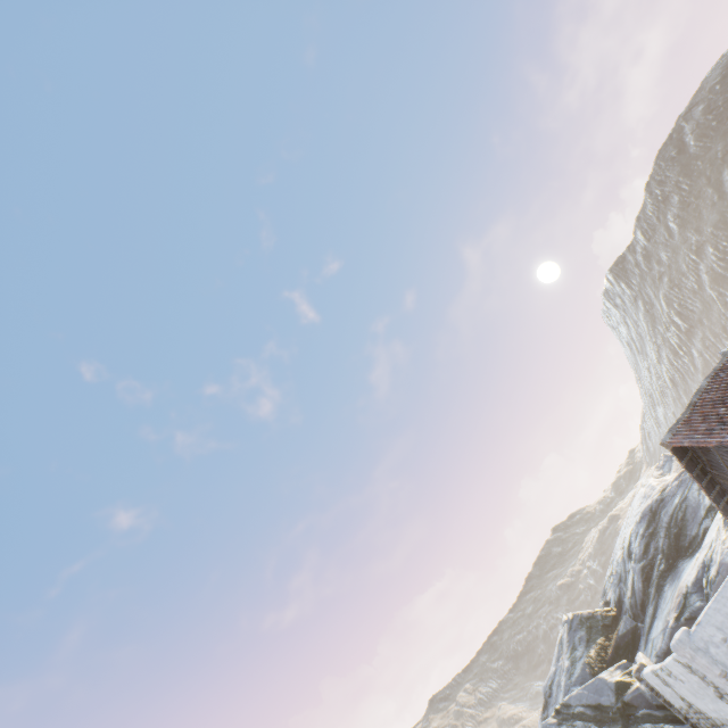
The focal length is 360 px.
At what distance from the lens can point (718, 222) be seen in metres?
75.6

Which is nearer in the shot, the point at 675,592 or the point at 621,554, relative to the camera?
the point at 675,592

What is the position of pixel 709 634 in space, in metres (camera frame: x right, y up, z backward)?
(10.77, -8.42, -11.35)

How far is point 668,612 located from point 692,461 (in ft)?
43.4

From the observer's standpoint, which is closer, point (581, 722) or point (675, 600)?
point (581, 722)

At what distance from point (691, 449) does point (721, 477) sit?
47.0 inches

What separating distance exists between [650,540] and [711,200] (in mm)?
89407

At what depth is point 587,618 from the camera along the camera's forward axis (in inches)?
994

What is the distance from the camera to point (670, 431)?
1212 cm

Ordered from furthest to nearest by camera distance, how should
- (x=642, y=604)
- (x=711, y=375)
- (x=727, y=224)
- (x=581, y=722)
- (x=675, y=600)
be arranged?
(x=727, y=224) → (x=642, y=604) → (x=675, y=600) → (x=581, y=722) → (x=711, y=375)

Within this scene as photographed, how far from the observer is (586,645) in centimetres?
2348

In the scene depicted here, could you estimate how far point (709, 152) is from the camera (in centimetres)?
7806

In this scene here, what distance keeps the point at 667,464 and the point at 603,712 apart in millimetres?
18032

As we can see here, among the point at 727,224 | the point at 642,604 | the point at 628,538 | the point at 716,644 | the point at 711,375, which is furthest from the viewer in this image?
the point at 727,224

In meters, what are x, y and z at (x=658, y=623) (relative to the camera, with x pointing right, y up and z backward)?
(16.36, -14.46, -20.25)

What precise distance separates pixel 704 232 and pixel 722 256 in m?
7.67

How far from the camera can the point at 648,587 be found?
22.8 m

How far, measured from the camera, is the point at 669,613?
18891 mm

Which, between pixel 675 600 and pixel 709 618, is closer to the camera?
pixel 709 618

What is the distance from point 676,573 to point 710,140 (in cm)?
9910

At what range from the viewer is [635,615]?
23281 mm

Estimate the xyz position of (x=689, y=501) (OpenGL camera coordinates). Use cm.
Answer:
(2072, -871, -2314)

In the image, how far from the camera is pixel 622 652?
22.1 metres
